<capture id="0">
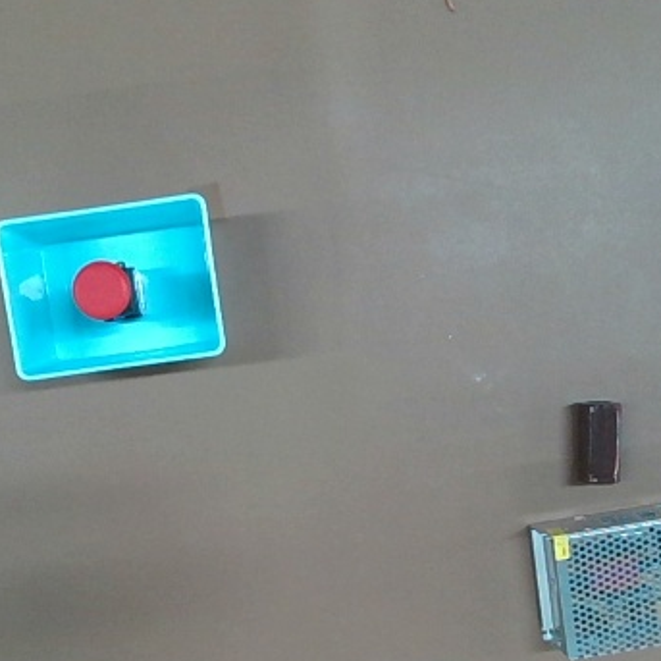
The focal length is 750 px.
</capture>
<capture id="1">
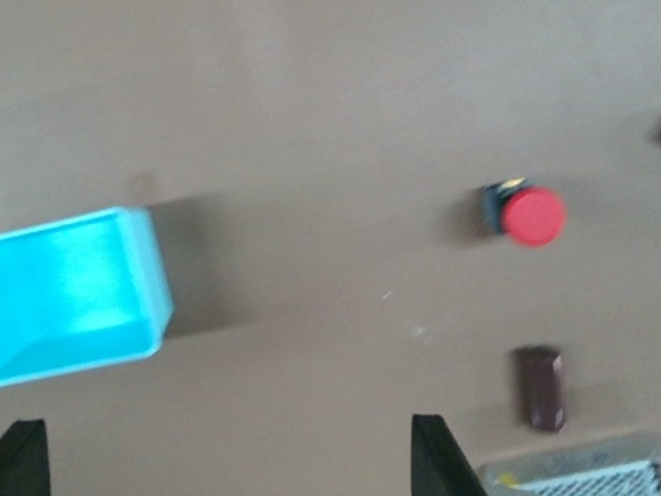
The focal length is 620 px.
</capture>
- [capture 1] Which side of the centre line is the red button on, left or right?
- Right
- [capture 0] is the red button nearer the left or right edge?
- Left
